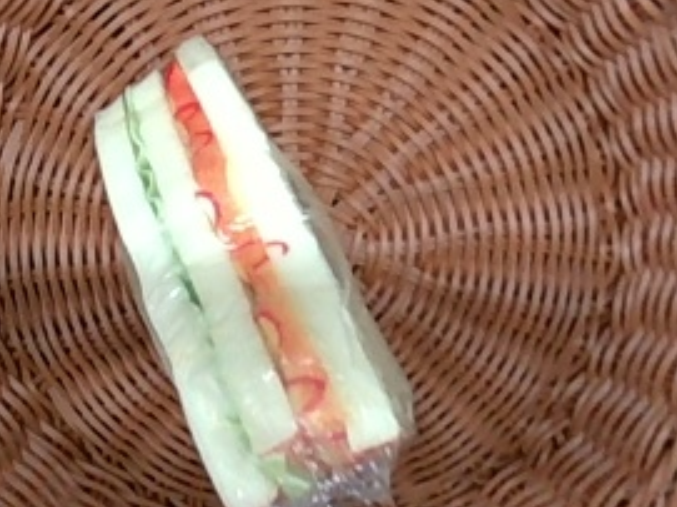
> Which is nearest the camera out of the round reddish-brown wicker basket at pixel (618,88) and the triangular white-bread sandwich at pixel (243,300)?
triangular white-bread sandwich
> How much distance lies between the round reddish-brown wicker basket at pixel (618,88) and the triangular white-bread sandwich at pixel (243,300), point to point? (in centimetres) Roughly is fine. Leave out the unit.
15
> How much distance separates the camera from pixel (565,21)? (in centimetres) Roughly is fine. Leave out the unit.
33
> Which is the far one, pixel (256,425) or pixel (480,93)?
pixel (480,93)
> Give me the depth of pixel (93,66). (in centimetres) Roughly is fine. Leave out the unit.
33
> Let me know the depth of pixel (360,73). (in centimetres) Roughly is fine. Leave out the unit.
33
